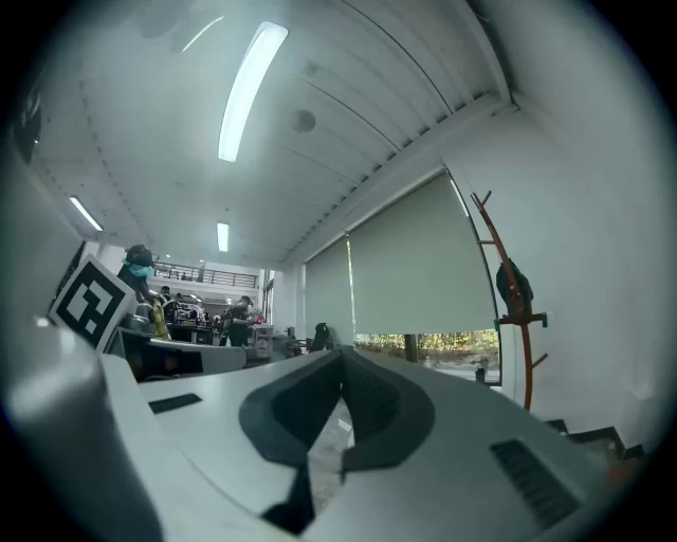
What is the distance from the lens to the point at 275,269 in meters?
4.09

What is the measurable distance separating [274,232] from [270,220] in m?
0.36

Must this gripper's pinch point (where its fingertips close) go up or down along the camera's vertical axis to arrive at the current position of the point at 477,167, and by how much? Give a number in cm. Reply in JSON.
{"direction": "up", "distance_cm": 92.2}

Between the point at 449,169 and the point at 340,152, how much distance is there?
44.90 inches

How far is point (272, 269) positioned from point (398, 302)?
3444 millimetres

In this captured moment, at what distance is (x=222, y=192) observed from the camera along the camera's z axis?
1.75 m

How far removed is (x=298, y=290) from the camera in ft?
11.64

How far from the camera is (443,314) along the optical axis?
4.231 feet

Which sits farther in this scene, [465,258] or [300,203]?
[300,203]

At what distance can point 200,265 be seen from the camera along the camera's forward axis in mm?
3785

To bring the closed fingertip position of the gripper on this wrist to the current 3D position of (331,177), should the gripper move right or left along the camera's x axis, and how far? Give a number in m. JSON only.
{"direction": "left", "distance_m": 0.143}

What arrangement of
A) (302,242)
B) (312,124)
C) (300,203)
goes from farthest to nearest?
(302,242) → (300,203) → (312,124)

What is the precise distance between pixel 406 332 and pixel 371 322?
19.67 inches

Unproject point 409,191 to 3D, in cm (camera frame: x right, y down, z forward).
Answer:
(78.3, -95.0, 169.3)

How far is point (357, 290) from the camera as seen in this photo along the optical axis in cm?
223.7

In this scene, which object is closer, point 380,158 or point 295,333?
point 380,158

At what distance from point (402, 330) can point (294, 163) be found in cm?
222.6

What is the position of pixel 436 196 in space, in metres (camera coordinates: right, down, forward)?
(0.967, -0.784, 1.442)

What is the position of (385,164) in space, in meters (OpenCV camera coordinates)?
(0.506, -1.287, 1.684)

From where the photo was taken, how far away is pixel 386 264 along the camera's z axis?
74.39 inches

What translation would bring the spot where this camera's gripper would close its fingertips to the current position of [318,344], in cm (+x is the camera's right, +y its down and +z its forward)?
(-38.8, 112.5, 233.3)

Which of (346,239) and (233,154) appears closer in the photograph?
(233,154)

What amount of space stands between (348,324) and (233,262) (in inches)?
124.38

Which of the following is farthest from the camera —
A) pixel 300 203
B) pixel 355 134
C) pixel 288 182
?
pixel 300 203

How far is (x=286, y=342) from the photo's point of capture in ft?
9.53

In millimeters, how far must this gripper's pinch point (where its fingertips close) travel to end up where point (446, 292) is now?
1525

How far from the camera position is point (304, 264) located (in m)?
3.73
